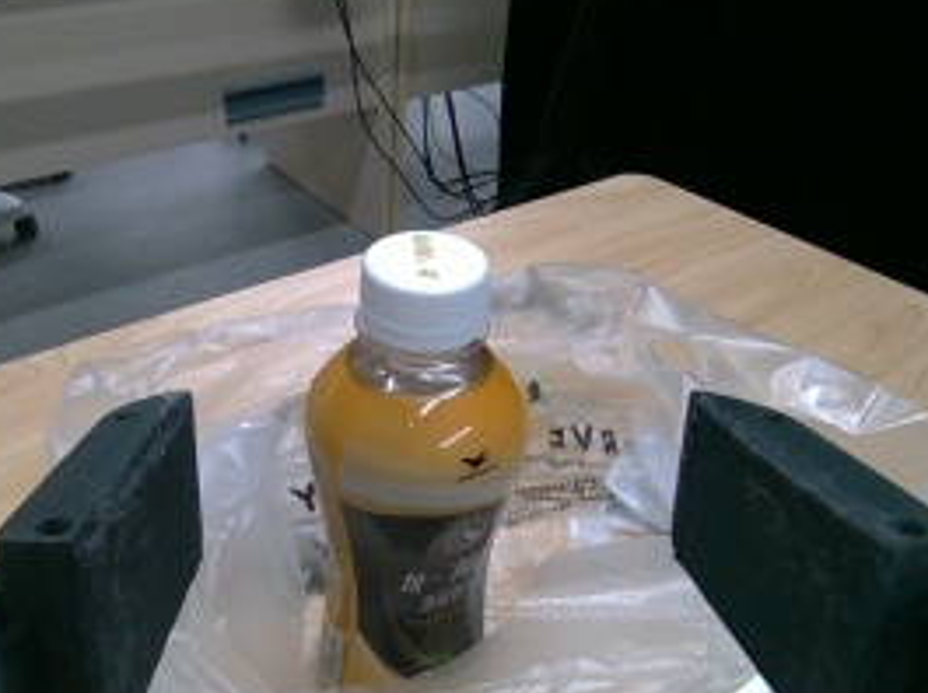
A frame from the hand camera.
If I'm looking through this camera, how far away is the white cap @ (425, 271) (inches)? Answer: 6.8 inches
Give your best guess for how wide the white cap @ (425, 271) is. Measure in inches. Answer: 1.1 inches
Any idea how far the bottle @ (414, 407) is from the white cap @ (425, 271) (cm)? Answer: 3.2 centimeters
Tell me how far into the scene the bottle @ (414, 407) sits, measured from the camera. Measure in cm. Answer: 17.9 centimeters
